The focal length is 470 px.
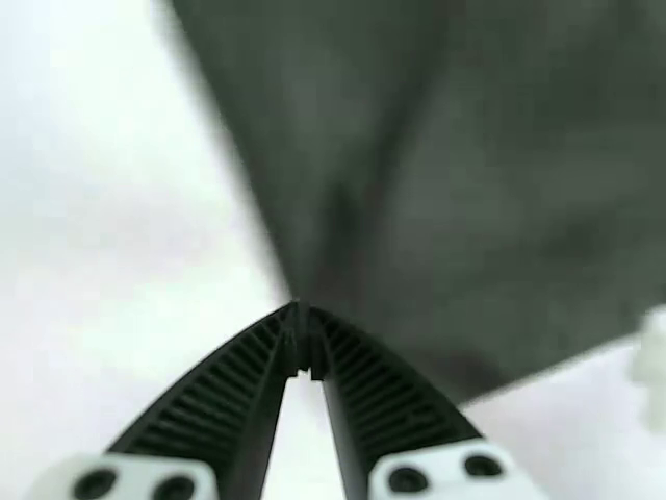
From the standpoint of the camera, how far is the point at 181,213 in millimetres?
169

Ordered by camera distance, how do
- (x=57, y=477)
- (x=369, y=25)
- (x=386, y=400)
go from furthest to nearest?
(x=369, y=25) > (x=386, y=400) > (x=57, y=477)

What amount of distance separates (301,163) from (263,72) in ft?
0.105

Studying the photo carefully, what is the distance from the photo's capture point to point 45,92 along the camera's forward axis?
15.7 cm

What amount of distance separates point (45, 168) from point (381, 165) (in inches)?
4.61

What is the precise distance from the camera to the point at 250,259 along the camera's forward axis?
173mm

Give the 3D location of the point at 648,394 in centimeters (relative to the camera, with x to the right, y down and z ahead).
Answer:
(12.7, 5.8, 18.8)

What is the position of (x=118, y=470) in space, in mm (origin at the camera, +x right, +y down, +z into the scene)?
(-32, 33, 71)

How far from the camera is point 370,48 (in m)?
0.155

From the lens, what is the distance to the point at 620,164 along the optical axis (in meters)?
0.166

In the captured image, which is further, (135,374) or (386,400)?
(135,374)

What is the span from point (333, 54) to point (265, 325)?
93 mm

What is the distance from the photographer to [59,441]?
192mm

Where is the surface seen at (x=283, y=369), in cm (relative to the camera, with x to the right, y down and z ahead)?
(-1.2, 2.9, 11.5)

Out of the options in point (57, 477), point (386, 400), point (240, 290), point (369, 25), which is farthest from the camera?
point (240, 290)

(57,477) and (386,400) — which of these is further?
(386,400)

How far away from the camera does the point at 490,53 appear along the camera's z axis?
15.6 centimetres

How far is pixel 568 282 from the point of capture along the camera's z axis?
177 millimetres

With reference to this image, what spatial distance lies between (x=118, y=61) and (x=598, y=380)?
21.2 centimetres

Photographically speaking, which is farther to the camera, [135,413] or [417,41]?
[135,413]

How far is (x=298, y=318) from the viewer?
0.125 meters

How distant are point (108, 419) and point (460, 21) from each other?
0.197m

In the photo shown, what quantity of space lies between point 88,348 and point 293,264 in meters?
0.086
